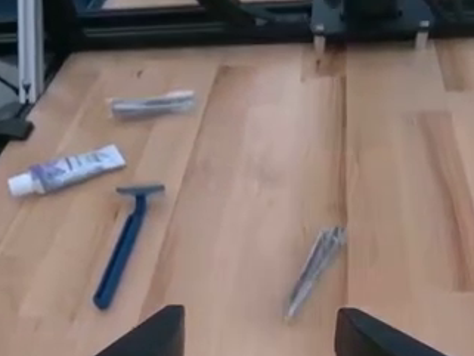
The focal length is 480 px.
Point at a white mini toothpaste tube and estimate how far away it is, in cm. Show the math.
Pixel: (67, 172)
Endpoints: (10, 187), (122, 157)
Apparent span = √((122 - 10)² + (187 - 157)²) = 116 px
Actual span ≈ 10.0 cm
Distance from the camera = focal length · actual span / apparent span = 480 · 10.0 / 116 = 41.4 cm
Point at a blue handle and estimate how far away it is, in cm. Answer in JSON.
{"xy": [108, 284], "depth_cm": 34.0}
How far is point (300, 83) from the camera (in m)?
0.49
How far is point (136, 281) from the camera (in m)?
0.35
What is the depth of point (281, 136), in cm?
43.6
